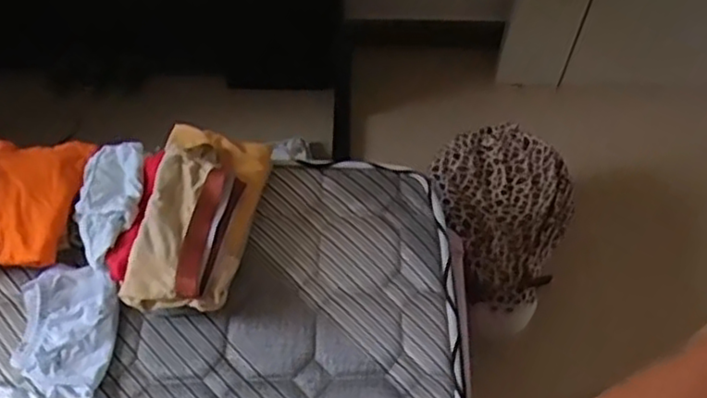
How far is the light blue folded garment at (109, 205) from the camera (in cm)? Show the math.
Edges: (130, 142), (95, 269)
Physical span: about 19.0 cm
Span in pixels = sqrt((130 - 95)^2 + (269 - 142)^2) = 132 px
Focal length: about 690 px
Distance = focal length * physical span / span in pixels = 690 * 19.0 / 132 = 99.3 cm
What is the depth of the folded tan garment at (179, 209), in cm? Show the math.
Edges: (213, 131), (154, 310)
Physical span: about 26.6 cm
Span in pixels = sqrt((213 - 154)^2 + (310 - 131)^2) = 188 px
Distance = focal length * physical span / span in pixels = 690 * 26.6 / 188 = 97.6 cm
